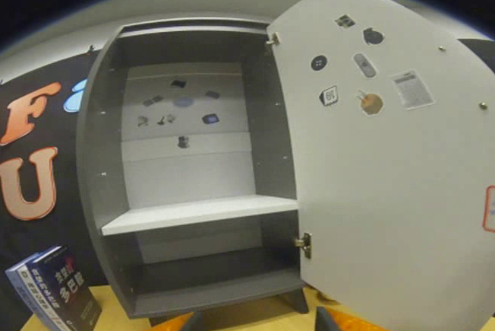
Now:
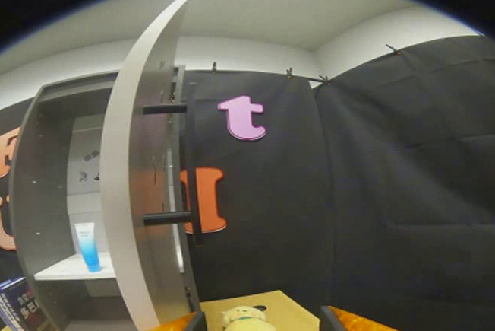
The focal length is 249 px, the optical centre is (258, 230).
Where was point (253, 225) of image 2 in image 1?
hidden
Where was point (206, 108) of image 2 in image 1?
hidden
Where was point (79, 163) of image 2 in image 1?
[137, 108]
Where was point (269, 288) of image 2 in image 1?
hidden
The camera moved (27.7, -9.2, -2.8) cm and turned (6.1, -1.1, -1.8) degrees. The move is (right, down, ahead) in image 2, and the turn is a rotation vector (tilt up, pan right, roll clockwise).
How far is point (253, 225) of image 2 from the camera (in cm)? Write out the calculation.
Same point in image 1: hidden, so can't triangulate
Depth by eye ~ 110.2 cm
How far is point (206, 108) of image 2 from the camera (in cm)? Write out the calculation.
Same point in image 1: hidden, so can't triangulate
Depth by eye ~ 102.1 cm
